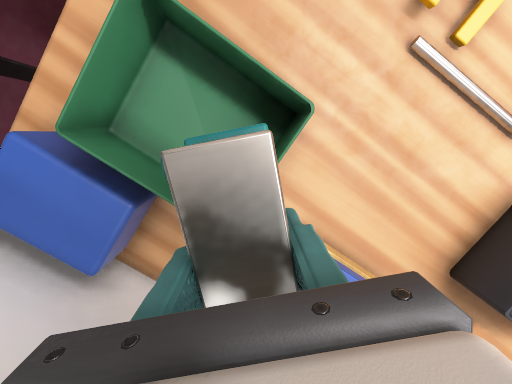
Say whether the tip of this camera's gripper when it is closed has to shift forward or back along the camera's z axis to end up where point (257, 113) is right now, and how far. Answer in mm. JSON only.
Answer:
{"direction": "forward", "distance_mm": 167}

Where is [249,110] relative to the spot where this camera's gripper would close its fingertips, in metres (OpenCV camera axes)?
(-0.004, -0.145, 0.166)

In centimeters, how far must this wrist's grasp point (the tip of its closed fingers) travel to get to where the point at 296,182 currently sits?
21.2

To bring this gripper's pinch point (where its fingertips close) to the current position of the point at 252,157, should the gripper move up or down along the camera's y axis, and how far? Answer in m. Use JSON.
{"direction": "up", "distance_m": 0.044}

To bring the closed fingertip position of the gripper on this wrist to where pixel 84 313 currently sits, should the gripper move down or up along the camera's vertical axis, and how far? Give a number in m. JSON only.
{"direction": "down", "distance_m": 0.117}

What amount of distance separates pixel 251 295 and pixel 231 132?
104 millimetres

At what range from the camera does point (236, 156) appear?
10.7 centimetres

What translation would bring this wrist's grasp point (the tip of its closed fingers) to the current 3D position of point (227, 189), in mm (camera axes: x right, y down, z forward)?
(-7, -30, -73)

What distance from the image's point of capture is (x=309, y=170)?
37.5 cm

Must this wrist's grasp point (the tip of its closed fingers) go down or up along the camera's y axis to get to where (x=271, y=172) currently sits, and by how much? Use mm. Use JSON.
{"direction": "up", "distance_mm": 38}

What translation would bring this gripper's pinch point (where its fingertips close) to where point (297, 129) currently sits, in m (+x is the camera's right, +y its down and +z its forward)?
(0.051, -0.097, 0.084)

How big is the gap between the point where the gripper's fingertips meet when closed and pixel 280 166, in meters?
0.206

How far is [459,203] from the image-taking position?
15.40 inches

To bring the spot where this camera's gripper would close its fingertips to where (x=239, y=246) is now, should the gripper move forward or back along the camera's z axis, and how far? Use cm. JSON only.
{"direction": "back", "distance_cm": 6.6}

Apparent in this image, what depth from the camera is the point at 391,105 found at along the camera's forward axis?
0.355 metres

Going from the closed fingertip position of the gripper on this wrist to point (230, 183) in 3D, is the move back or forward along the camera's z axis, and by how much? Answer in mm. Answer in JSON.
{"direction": "back", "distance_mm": 73}

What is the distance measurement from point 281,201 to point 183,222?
0.046m

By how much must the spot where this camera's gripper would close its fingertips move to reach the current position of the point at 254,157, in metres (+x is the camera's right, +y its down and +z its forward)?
(0.005, -0.044, -0.076)

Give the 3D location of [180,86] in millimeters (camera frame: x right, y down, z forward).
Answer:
(-105, -146, 341)
